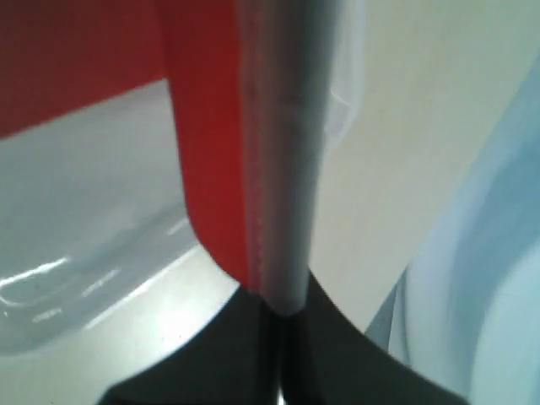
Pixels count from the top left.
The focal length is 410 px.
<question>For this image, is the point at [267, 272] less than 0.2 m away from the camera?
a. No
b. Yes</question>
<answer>b</answer>
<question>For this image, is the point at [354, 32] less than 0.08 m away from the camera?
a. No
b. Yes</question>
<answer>a</answer>
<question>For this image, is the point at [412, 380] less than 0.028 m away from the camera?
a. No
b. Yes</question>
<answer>a</answer>
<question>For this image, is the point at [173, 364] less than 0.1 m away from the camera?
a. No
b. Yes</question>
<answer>b</answer>
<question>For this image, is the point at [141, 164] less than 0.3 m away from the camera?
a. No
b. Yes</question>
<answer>b</answer>
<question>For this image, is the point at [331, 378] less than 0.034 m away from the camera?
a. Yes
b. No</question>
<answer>b</answer>
